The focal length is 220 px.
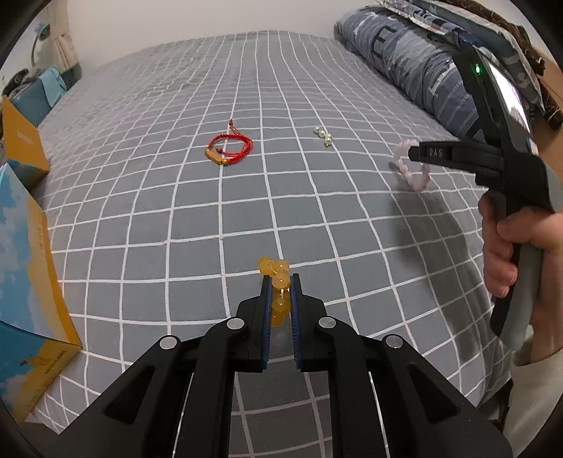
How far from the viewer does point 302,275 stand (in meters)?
0.174

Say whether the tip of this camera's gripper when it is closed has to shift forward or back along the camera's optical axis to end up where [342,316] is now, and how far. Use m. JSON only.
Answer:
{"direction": "forward", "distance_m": 0.027}

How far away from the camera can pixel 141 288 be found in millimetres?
154

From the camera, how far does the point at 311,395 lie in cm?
12.0

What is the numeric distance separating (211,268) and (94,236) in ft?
0.490

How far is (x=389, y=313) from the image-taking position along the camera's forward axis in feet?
0.525

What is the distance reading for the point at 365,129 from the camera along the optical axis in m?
0.320

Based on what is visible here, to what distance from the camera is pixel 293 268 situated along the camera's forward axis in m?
0.177

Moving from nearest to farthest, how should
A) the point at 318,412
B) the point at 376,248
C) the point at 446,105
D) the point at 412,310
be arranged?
the point at 318,412 → the point at 412,310 → the point at 376,248 → the point at 446,105

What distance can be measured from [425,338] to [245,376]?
0.158m

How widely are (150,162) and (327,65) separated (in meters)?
0.679

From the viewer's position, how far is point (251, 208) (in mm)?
206

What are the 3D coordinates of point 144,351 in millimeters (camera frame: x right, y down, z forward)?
(-107, 94, 126)

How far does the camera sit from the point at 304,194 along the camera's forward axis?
0.220 metres

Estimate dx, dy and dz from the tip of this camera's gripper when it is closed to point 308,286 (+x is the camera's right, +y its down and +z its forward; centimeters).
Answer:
(2.4, 1.0, 3.9)

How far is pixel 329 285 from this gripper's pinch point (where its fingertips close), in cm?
5.9

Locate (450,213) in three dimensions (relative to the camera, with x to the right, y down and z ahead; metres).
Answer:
(0.234, -0.024, 0.228)

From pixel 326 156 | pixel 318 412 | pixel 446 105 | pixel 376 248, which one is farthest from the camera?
pixel 446 105

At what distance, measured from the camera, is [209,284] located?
0.163 metres

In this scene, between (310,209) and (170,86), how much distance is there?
1.746 ft

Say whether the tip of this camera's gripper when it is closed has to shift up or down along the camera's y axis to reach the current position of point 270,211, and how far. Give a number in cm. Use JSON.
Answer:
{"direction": "up", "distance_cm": 5.4}

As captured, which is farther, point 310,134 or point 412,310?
point 310,134

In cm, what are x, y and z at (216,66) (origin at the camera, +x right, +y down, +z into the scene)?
(-20.0, -52.0, 51.6)

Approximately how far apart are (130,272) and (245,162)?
0.173 meters

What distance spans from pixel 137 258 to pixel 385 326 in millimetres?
228

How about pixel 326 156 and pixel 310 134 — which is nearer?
pixel 326 156

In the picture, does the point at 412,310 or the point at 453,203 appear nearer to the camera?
the point at 412,310
